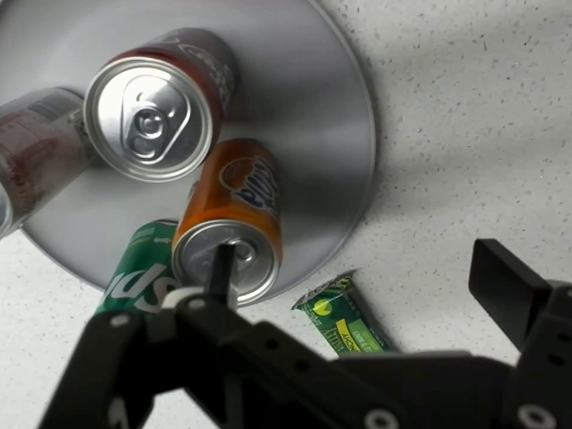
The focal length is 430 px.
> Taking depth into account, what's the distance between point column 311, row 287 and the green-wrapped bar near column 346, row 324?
1.6 in
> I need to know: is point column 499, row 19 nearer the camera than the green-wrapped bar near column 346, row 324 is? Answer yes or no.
Yes
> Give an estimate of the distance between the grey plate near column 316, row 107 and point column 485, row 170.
5.1 in
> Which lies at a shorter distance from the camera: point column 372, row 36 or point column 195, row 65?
Point column 195, row 65
